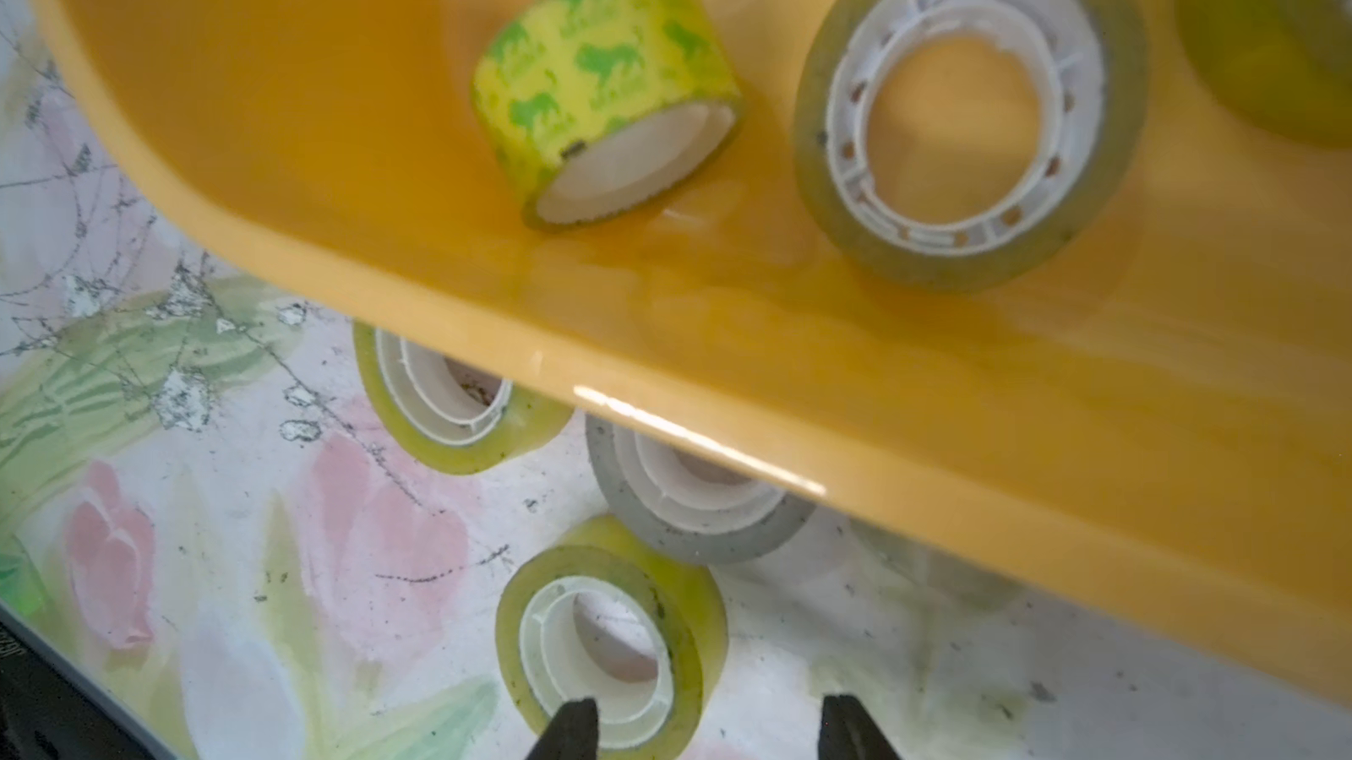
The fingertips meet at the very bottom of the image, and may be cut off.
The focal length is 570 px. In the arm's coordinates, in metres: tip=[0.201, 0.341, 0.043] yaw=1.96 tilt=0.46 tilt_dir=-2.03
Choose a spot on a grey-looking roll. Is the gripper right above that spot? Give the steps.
Grey-looking roll: at (690, 507)
Going straight down, the gripper lands at: (749, 642)
Gap right in the picture: about -0.007 m
Gap up in the picture: about 0.034 m
Picture right, in the arm's axes = (cos(yaw), sin(yaw)) = (cos(1.96), sin(1.96)) = (-0.379, 0.925)
Picture up, in the arm's axes = (-sin(yaw), cos(yaw)) = (-0.925, -0.379)
Move = gap right * picture right + gap up * picture up = -0.007 * (-0.379, 0.925) + 0.034 * (-0.925, -0.379) = (-0.029, -0.019) m
New position = tip + move = (0.201, 0.341) + (-0.029, -0.019) = (0.172, 0.322) m
Distance to move = sqrt((-0.029)^2 + (-0.019)^2) = 0.035 m
Lined up (within 0.02 m)? 0.035 >= 0.02, so no
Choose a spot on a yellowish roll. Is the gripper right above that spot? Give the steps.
Yellowish roll: at (462, 401)
Going straight down, the gripper lands at: (749, 642)
Gap right in the picture: about -0.064 m
Gap up in the picture: about 0.048 m
Picture right, in the arm's axes = (cos(yaw), sin(yaw)) = (cos(1.96), sin(1.96)) = (-0.379, 0.925)
Picture up, in the arm's axes = (-sin(yaw), cos(yaw)) = (-0.925, -0.379)
Move = gap right * picture right + gap up * picture up = -0.064 * (-0.379, 0.925) + 0.048 * (-0.925, -0.379) = (-0.020, -0.077) m
New position = tip + move = (0.201, 0.341) + (-0.020, -0.077) = (0.181, 0.264) m
Distance to move = sqrt((-0.020)^2 + (-0.077)^2) = 0.080 m
Lined up (within 0.02 m)? 0.080 >= 0.02, so no
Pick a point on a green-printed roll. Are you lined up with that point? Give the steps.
Green-printed roll: at (602, 86)
Going straight down, the gripper lands at: (749, 642)
Gap right in the picture: about -0.011 m
Gap up in the picture: about 0.092 m
Picture right, in the arm's axes = (cos(yaw), sin(yaw)) = (cos(1.96), sin(1.96)) = (-0.379, 0.925)
Picture up, in the arm's axes = (-sin(yaw), cos(yaw)) = (-0.925, -0.379)
Move = gap right * picture right + gap up * picture up = -0.011 * (-0.379, 0.925) + 0.092 * (-0.925, -0.379) = (-0.081, -0.045) m
New position = tip + move = (0.201, 0.341) + (-0.081, -0.045) = (0.120, 0.296) m
Distance to move = sqrt((-0.081)^2 + (-0.045)^2) = 0.093 m
Lined up (within 0.02 m)? 0.093 >= 0.02, so no
